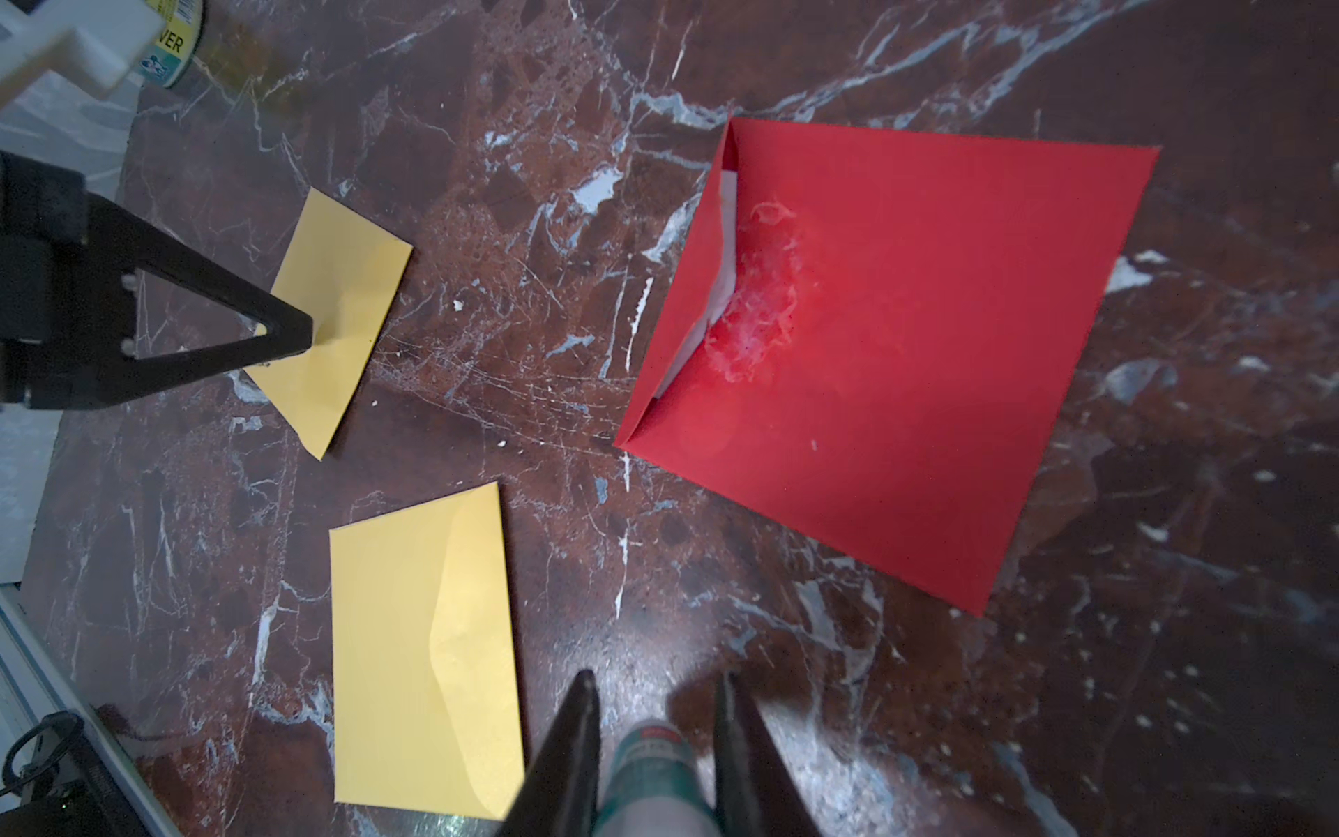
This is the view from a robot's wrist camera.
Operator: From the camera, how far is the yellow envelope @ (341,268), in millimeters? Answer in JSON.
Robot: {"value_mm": 252}
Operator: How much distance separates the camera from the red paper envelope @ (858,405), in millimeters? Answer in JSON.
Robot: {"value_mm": 130}
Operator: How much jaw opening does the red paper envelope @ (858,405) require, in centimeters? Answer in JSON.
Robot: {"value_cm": 11.1}
